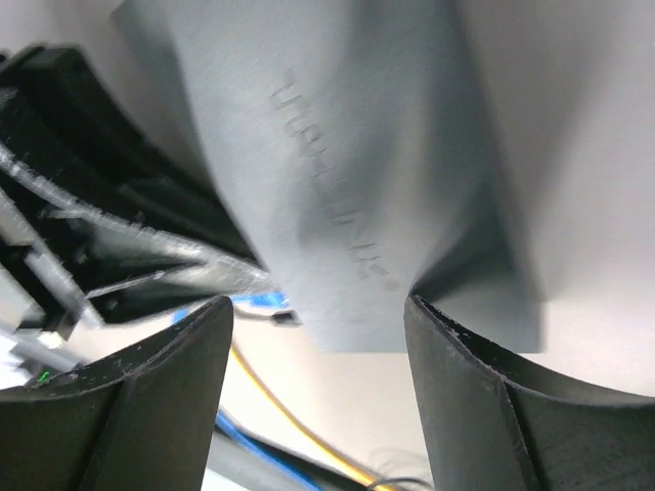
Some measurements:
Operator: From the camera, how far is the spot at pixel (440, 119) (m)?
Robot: About 0.109m.
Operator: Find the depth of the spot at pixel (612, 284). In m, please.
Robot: About 0.141m.
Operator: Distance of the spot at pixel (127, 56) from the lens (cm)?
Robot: About 17.6cm.
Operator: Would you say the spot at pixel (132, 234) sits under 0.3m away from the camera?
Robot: Yep.
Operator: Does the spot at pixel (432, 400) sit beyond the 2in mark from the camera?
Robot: Yep.
